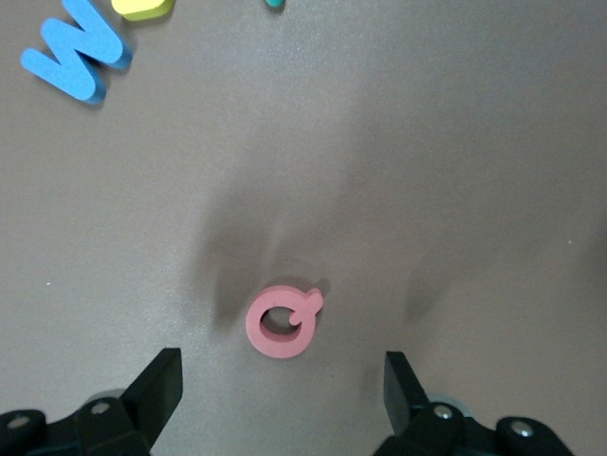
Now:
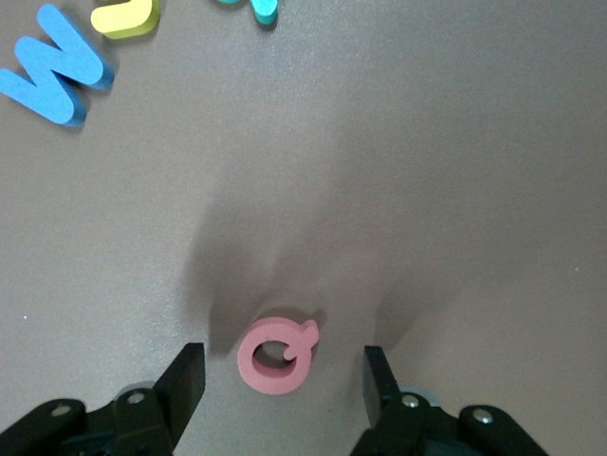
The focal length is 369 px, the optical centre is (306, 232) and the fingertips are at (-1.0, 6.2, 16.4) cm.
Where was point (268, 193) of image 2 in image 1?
[276, 167]
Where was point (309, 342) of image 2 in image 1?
[314, 308]
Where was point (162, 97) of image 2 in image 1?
[177, 76]
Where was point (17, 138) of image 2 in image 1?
[42, 114]
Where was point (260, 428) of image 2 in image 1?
[266, 391]
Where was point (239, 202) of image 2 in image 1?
[248, 176]
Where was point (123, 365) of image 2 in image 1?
[139, 330]
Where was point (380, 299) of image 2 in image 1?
[387, 280]
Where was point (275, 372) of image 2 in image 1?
[281, 337]
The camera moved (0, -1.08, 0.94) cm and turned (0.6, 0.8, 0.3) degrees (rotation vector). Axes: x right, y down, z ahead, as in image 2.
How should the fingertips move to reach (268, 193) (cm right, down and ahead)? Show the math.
In image 1: (276, 167)
Lens distortion: small
With the camera's turn undone = (276, 167) rotated by (-0.6, -0.8, -0.3) degrees = (271, 171)
Disparity in y = 171 - 193 = -22 px
Pixels from centre = 171 - 232 = -61 px
Depth = (focal length * move down - pixels from centre * move ahead) / disparity = (369 * (-1.08) - (-61) * 0.94) / (-22) = (-398.52 - (-57.34)) / (-22) = -341.18 / (-22) = 15.5 cm
Right of the camera = (x - centre x) * depth / focal length = (268 - 306) * 15.5 / 369 = -1.6 cm
Down from the camera = (y - centre y) * depth / focal length = (193 - 232) * 15.5 / 369 = -1.6 cm
From the fingertips = (right, down, depth) - fingertips = (-1.6, -1.6, 15.5) - (-1.0, 6.2, 16.4) = (-0.6, -7.8, -0.9) cm
Would closing now pinch that exact spot? no
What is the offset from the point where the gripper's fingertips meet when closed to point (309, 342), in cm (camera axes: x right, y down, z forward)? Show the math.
In image 1: (314, 308)
Lens distortion: small
With the camera's turn undone = (314, 308) rotated by (-0.6, -0.8, -0.3) degrees = (309, 312)
Disparity in y = 312 - 342 = -30 px
Pixels from centre = 312 - 232 = 80 px
Depth = (focal length * move down - pixels from centre * move ahead) / disparity = (369 * (-1.08) - 80 * 0.94) / (-30) = (-398.52 - 75.2) / (-30) = -473.72 / (-30) = 15.8 cm
Right of the camera = (x - centre x) * depth / focal length = (309 - 306) * 15.8 / 369 = 0.1 cm
Down from the camera = (y - centre y) * depth / focal length = (342 - 232) * 15.8 / 369 = 4.7 cm
From the fingertips = (right, down, depth) - fingertips = (0.1, 4.7, 15.8) - (-1.0, 6.2, 16.4) = (1.1, -1.5, -0.6) cm
Would closing now pinch that exact spot? maybe
